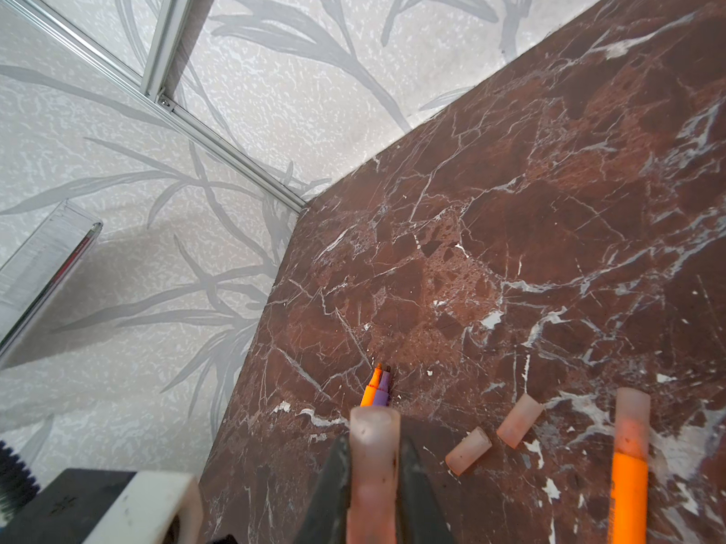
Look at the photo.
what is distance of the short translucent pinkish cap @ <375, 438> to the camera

8.4 centimeters

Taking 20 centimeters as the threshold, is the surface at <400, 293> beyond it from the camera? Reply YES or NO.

YES

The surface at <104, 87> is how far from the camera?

63.4 centimeters

